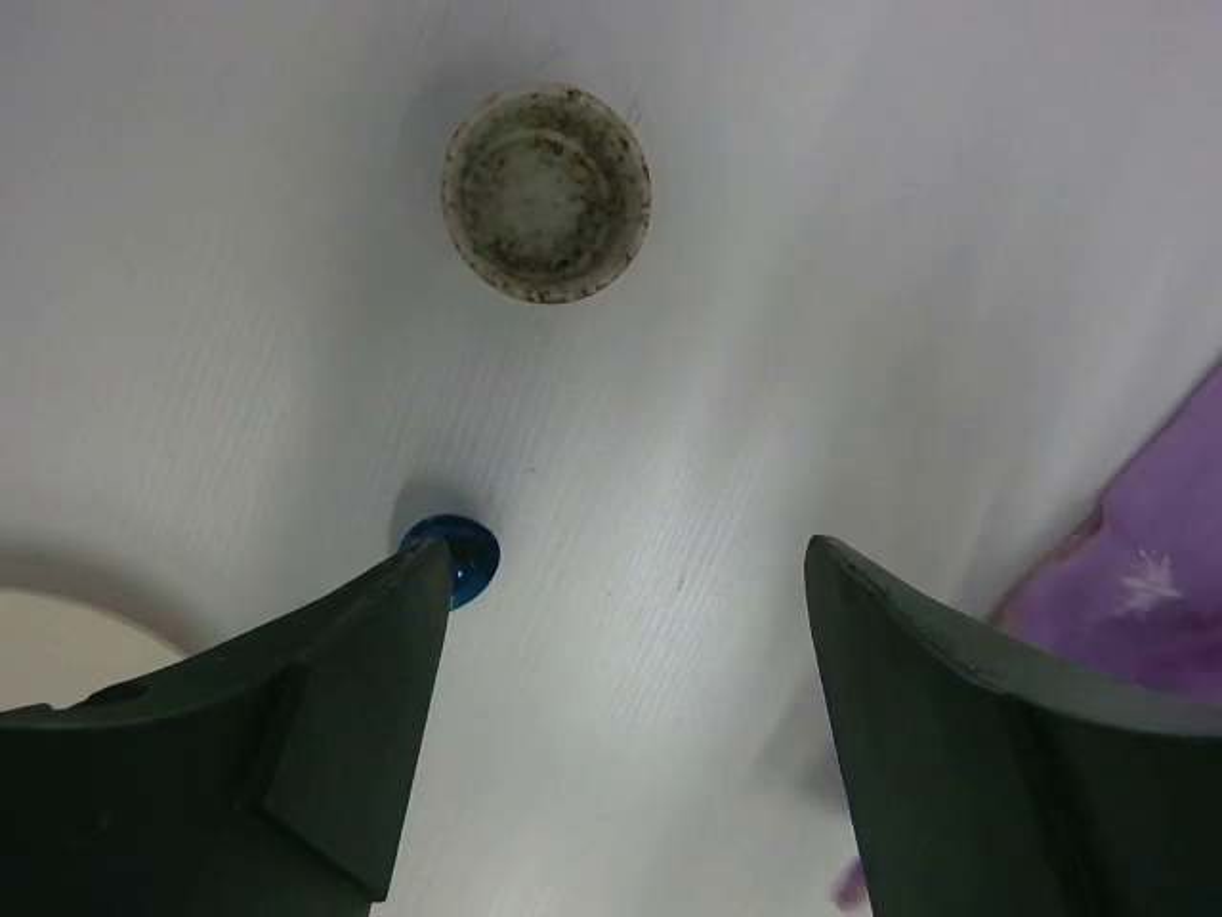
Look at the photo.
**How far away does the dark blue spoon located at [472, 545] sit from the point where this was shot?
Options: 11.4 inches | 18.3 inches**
11.4 inches

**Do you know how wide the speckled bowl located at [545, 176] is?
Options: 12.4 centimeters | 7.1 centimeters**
7.1 centimeters

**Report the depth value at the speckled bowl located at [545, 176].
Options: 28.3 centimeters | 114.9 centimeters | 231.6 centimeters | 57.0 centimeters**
28.3 centimeters

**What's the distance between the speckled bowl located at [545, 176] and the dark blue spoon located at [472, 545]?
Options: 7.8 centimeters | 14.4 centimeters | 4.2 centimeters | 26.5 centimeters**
14.4 centimeters

